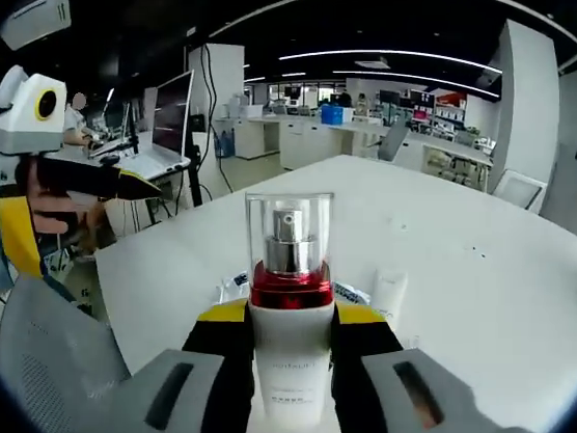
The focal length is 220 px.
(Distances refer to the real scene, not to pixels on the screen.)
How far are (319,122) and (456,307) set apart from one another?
2864 mm

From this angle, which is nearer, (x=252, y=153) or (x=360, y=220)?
(x=360, y=220)

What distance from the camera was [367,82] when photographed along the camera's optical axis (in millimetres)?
4814

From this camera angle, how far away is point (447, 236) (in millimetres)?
436

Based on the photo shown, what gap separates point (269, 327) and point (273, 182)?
685 mm

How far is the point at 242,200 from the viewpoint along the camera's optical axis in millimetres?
621

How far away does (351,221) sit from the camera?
20.24 inches

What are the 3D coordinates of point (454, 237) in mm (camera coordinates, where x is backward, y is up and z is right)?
(-430, -58, 411)

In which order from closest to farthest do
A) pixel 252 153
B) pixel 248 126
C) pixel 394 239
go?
1. pixel 394 239
2. pixel 248 126
3. pixel 252 153

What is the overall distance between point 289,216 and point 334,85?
20.173 ft

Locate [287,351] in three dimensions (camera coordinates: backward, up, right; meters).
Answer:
(-0.087, -0.063, -0.001)

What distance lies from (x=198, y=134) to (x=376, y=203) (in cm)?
182.6

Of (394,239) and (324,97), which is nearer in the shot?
(394,239)

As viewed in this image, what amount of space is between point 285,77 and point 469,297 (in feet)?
20.056

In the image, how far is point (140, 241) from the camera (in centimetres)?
43.0

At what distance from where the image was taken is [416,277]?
1.102ft

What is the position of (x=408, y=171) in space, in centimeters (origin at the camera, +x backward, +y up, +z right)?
(-89.4, 20.3, 55.7)

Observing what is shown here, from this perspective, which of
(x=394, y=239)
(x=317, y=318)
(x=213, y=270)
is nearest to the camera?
(x=317, y=318)

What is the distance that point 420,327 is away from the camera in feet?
0.802

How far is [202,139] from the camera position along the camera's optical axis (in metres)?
1.832

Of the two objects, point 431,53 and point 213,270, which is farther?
point 431,53

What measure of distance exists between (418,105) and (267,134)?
3358mm

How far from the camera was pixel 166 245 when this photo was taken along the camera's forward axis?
1.393ft
